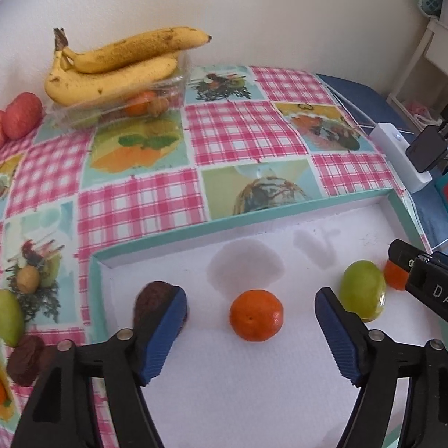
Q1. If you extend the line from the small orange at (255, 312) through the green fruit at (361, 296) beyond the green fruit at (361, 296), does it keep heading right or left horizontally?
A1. right

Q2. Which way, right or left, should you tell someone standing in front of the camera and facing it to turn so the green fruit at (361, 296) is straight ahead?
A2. left

